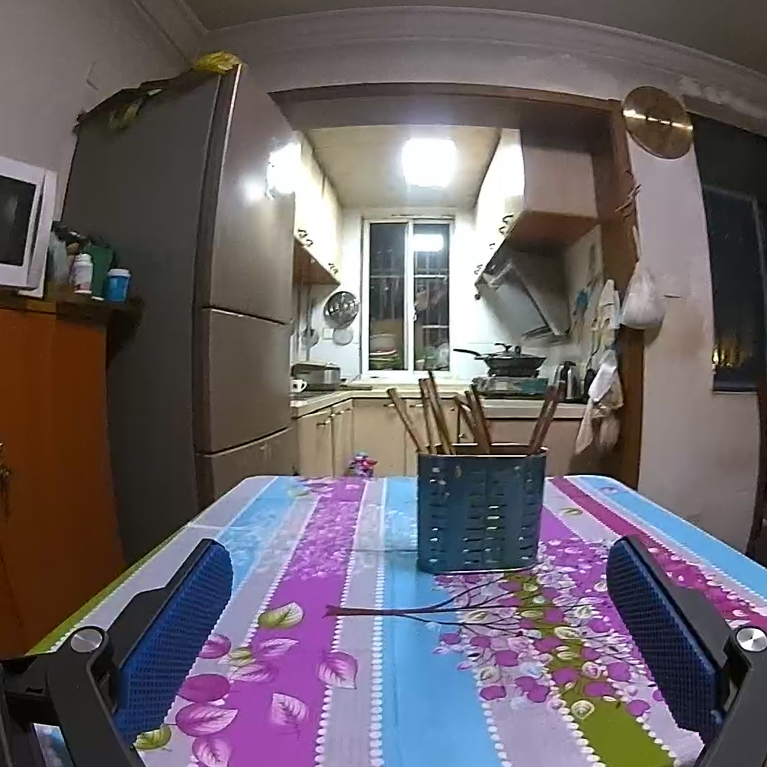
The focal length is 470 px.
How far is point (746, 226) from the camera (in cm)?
172.0
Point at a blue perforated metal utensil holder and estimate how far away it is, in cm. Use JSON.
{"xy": [479, 505], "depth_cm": 50.8}
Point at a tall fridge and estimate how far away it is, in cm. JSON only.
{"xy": [171, 184], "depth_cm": 100.9}
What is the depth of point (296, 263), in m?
2.96
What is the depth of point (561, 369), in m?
2.28
